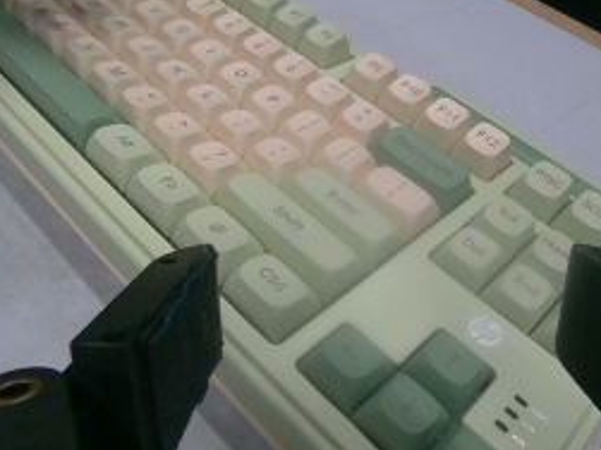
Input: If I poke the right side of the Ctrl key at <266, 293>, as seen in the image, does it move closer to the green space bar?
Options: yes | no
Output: yes
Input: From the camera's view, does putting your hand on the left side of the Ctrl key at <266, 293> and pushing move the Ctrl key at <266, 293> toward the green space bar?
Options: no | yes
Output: no
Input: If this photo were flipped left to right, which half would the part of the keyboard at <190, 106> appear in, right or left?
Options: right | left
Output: right
